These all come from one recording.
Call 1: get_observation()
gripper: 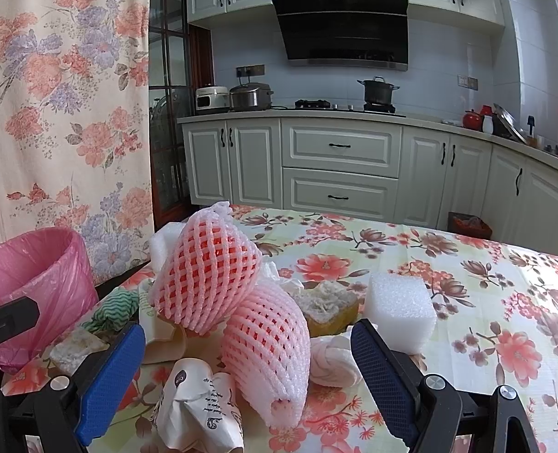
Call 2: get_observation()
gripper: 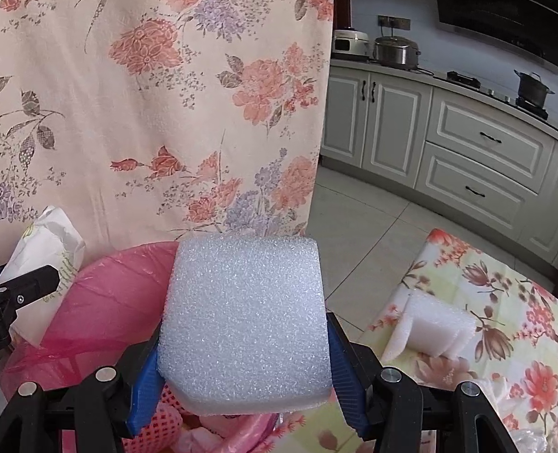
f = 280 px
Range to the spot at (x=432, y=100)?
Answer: Close to 1.26 metres.
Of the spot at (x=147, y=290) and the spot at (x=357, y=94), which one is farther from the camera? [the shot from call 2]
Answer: The spot at (x=357, y=94) is further.
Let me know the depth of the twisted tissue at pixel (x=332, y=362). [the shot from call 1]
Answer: It's 0.20 metres away.
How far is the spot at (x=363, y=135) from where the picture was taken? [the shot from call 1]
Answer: It's about 1.55 metres away.
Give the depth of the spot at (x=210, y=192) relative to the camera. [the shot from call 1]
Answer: Roughly 2.07 metres from the viewpoint.
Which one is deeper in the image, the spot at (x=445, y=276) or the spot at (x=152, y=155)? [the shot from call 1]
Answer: Farther: the spot at (x=152, y=155)
